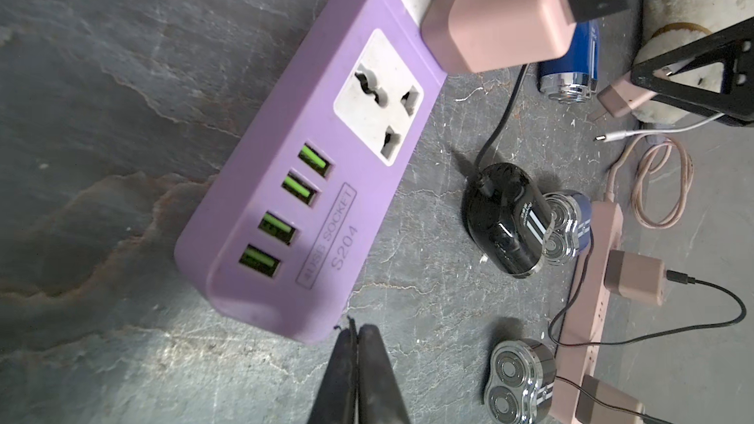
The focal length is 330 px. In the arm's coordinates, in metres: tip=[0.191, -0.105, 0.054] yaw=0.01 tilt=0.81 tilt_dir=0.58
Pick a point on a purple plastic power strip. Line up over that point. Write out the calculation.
Purple plastic power strip: at (292, 302)
Where the gripper would land: (330, 329)
Error right in the image ≈ -0.013 m
Error up in the image ≈ 0.013 m
Image right, in the arm's axes = (cos(yaw), sin(yaw)) = (cos(0.01), sin(0.01)) = (1.000, 0.010)
Image up, in the arm's axes = (-sin(yaw), cos(yaw)) = (-0.010, 1.000)
Move = error right * image right + error up * image up = -0.013 * (1.000, 0.010) + 0.013 * (-0.010, 1.000) = (-0.013, 0.013) m
Goal = tip + move = (0.191, -0.105) + (-0.013, 0.013) = (0.178, -0.092) m
Distance to move = sqrt((-0.013)^2 + 0.013^2) = 0.018 m
Already lined up (within 0.02 m)? 0.018 < 0.02, so yes
